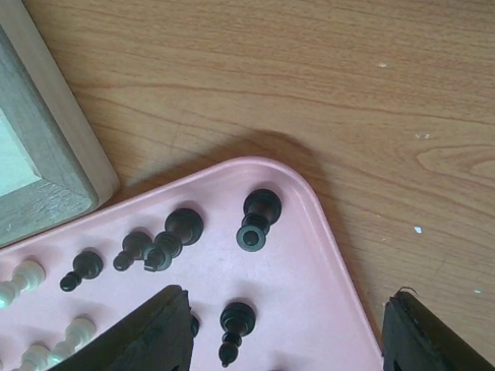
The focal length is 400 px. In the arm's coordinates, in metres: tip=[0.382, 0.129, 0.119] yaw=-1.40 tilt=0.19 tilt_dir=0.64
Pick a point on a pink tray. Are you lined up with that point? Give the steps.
Pink tray: pixel (313, 335)
Spot straight below the gripper: (309, 188)
Error right in the image ≈ 0.003 m
Error up in the image ≈ -0.091 m
Image right, in the arm's axes = (cos(yaw), sin(yaw)) = (cos(-1.40), sin(-1.40)) = (0.170, -0.985)
Image up, in the arm's axes = (-sin(yaw), cos(yaw)) = (0.985, 0.170)
Move = error right * image right + error up * image up = 0.003 * (0.170, -0.985) + (-0.091) * (0.985, 0.170) = (-0.089, -0.018) m
Target = tip + move = (0.382, 0.129) + (-0.089, -0.018) = (0.293, 0.111) m
Distance to move = sqrt((-0.089)^2 + (-0.018)^2) = 0.091 m
Lined up (within 0.02 m)? 0.091 >= 0.02, so no
